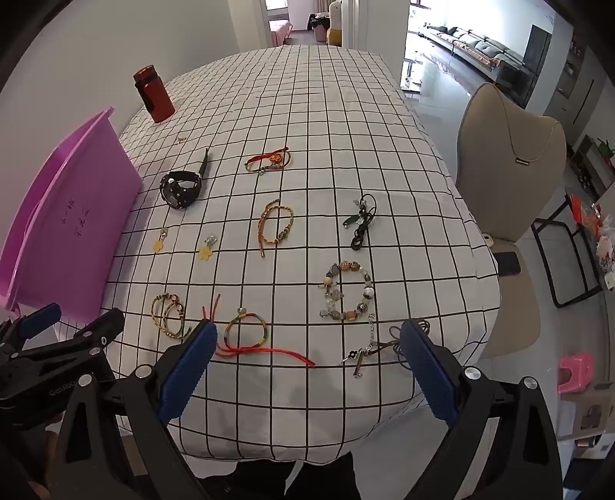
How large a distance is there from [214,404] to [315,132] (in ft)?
1.482

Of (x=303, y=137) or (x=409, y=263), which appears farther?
(x=303, y=137)

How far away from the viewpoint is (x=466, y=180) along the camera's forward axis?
457 millimetres

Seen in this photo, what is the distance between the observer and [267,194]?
1.089ft

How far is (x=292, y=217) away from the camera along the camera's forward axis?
30.8 cm

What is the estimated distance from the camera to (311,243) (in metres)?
0.294

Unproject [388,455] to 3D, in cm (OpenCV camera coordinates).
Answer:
(36.3, 87.7, 75.8)

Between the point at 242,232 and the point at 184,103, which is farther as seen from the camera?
the point at 184,103

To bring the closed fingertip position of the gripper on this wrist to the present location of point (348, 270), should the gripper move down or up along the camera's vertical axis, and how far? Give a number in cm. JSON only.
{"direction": "up", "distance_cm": 2.7}

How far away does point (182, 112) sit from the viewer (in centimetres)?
49.4

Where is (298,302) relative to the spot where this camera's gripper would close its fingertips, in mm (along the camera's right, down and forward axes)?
(-12, 8, 135)

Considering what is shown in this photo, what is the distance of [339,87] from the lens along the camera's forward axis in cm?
47.5

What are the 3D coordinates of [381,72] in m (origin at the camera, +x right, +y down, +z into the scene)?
(0.228, -0.593, 0.532)

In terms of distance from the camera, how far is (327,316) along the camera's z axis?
255 mm

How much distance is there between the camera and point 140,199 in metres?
0.358

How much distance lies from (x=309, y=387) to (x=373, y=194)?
10.46 inches

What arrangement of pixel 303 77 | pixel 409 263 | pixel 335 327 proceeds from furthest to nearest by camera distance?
pixel 303 77
pixel 409 263
pixel 335 327

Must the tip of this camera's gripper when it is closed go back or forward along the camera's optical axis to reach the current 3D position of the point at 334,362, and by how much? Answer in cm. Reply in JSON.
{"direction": "forward", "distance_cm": 10.5}

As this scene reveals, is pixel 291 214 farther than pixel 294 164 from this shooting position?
No

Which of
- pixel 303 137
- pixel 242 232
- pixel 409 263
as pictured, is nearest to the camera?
pixel 409 263

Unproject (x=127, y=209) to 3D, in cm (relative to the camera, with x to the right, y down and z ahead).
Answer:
(-33.4, -9.8, 33.2)

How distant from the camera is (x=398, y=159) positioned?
0.351 metres

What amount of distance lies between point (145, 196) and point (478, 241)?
22.70 inches

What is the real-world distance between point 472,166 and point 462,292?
36.1 cm

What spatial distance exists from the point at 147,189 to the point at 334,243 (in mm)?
375

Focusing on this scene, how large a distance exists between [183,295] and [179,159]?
0.966 ft

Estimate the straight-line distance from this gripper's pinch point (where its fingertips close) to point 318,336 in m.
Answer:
0.126
